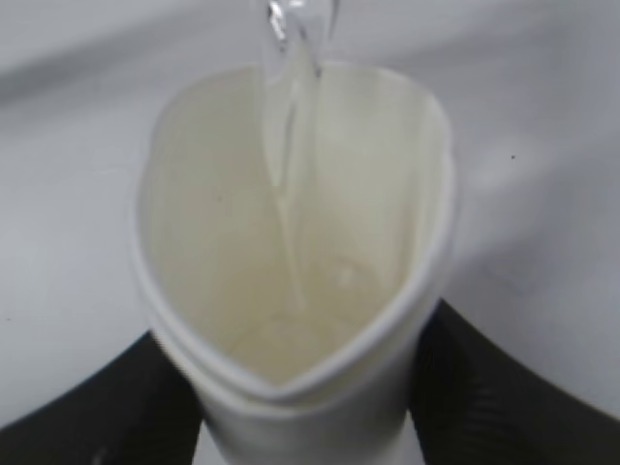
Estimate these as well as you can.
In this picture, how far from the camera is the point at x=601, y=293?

Around 19.7 cm

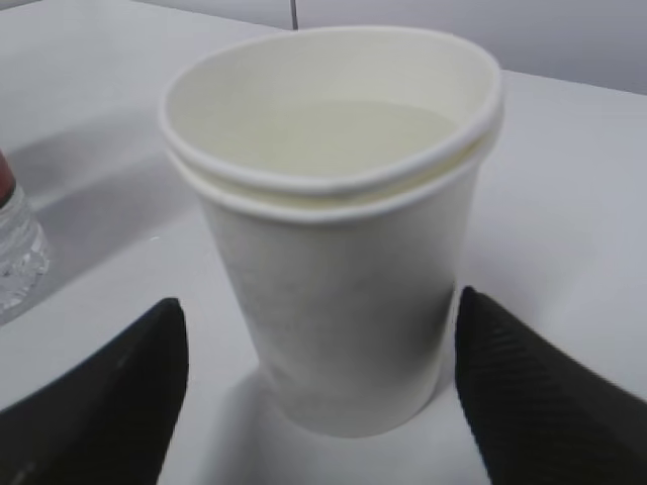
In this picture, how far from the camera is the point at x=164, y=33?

Around 48.1 cm

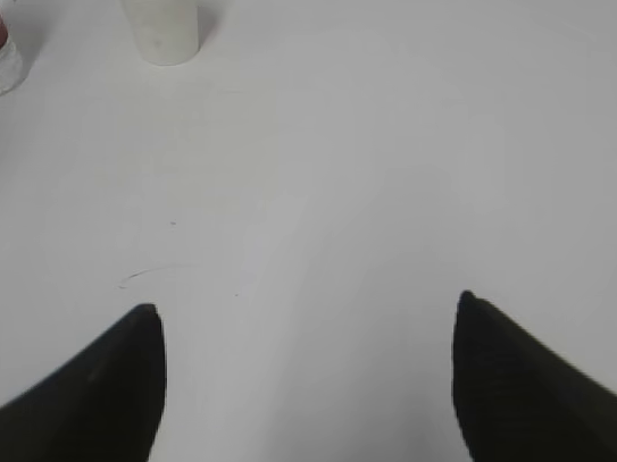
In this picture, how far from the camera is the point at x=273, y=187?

Around 42.9 cm

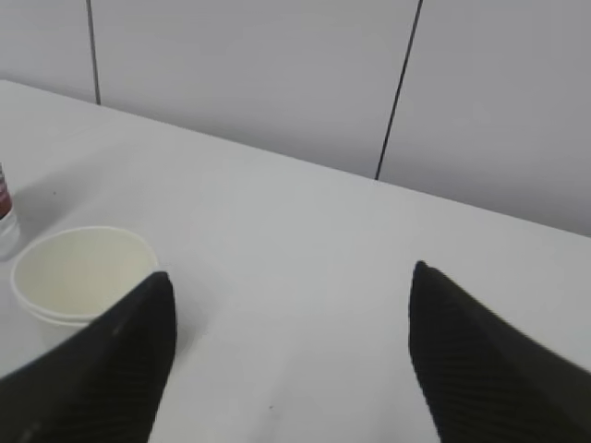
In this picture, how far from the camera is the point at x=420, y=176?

Around 57.0 cm

